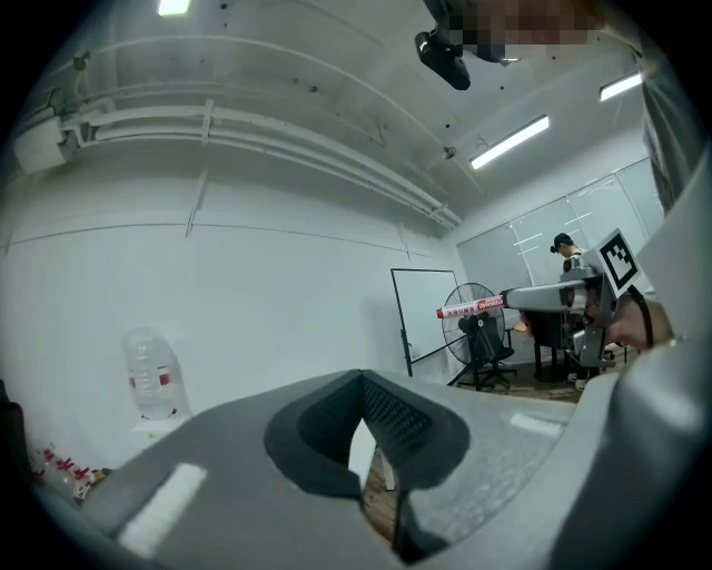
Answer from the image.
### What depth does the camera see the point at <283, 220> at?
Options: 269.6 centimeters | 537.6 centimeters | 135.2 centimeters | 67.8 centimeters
135.2 centimeters

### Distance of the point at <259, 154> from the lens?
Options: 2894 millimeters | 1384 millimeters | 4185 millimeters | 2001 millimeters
1384 millimeters

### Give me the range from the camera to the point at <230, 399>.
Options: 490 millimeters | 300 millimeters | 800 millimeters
800 millimeters

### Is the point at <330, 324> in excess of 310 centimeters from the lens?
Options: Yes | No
No

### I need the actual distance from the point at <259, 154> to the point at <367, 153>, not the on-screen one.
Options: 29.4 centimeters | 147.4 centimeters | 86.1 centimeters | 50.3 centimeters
147.4 centimeters

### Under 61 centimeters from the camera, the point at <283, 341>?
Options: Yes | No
No

